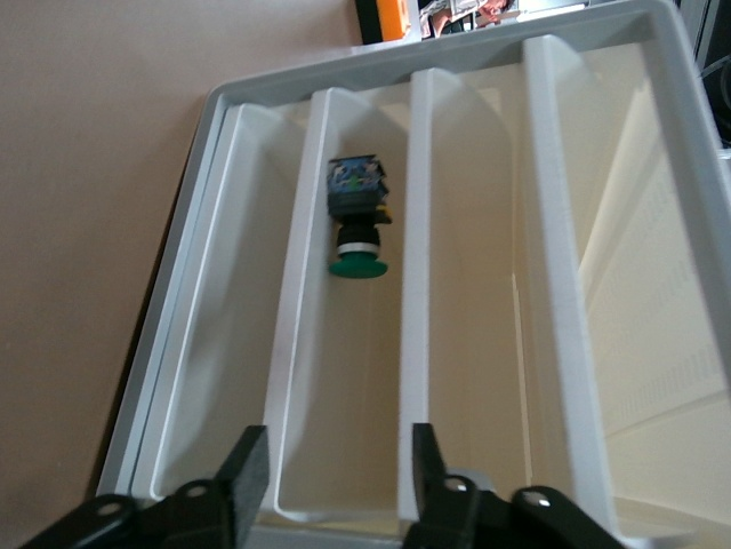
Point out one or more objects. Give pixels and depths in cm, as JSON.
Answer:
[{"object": "white divided drawer tray", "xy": [166, 343], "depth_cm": 24.7}, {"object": "green-capped button", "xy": [358, 223], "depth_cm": 28.4}]

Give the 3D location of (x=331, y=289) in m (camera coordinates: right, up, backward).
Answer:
(-0.023, -0.006, -0.275)

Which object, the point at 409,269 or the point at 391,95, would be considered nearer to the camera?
the point at 409,269

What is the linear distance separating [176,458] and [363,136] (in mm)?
230

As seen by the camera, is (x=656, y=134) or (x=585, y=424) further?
(x=656, y=134)

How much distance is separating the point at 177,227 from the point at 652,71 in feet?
0.933

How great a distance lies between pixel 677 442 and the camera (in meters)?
0.242

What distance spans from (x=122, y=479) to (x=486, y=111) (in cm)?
29.5

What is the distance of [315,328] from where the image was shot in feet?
0.826

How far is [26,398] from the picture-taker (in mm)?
186

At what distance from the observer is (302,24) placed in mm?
478

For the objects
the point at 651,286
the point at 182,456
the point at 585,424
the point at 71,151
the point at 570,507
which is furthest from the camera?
the point at 651,286

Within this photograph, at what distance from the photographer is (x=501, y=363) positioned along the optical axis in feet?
1.572

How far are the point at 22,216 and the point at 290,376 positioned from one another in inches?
5.41

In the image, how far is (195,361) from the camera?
25.1 centimetres

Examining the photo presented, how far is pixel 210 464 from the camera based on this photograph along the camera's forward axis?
0.825 ft

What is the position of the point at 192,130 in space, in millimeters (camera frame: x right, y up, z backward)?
(-119, 100, -297)

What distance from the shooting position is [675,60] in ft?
0.746
